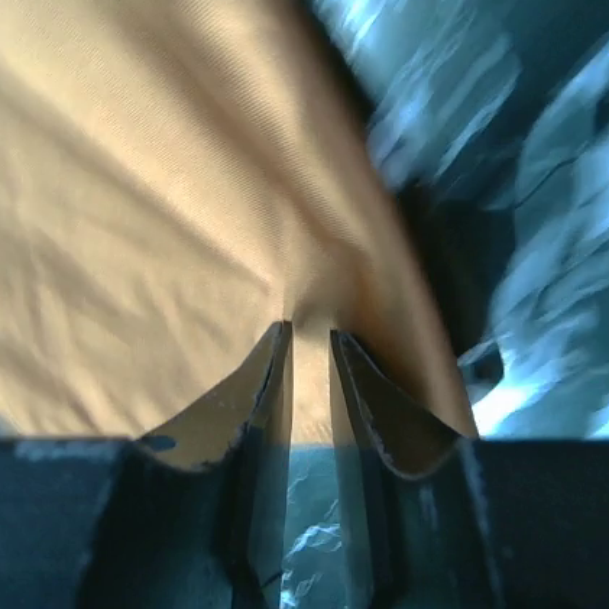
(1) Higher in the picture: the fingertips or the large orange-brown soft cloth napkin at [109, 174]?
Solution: the large orange-brown soft cloth napkin at [109, 174]
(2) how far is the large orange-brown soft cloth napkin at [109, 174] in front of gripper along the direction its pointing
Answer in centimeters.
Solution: 4.1
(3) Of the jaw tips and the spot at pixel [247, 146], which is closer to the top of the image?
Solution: the spot at pixel [247, 146]
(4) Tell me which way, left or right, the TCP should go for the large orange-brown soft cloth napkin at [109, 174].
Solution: left
